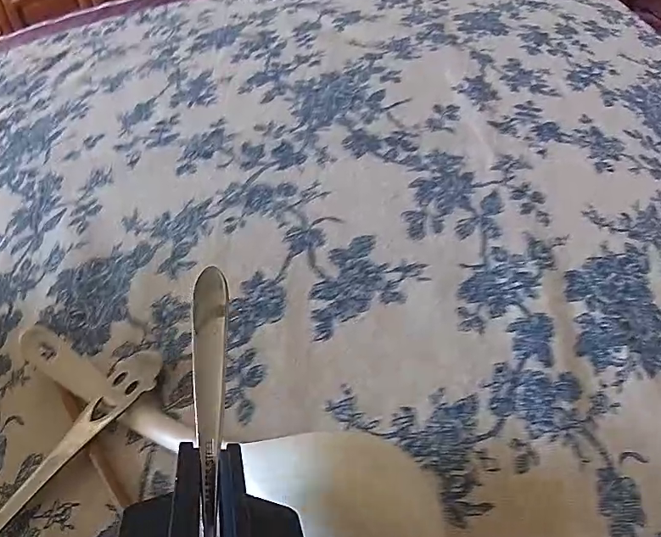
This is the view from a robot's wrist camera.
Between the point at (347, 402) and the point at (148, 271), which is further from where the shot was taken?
point at (148, 271)
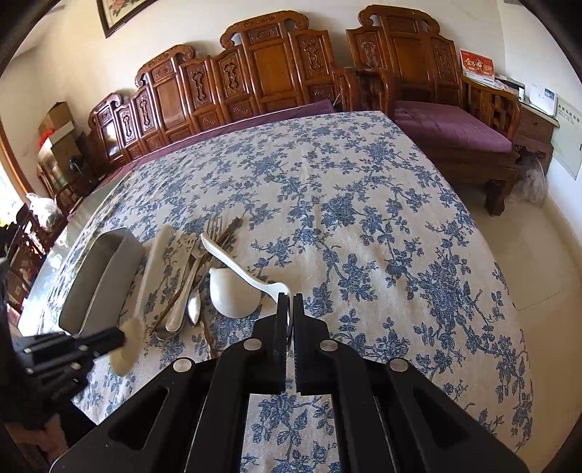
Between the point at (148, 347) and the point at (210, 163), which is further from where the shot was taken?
point at (210, 163)
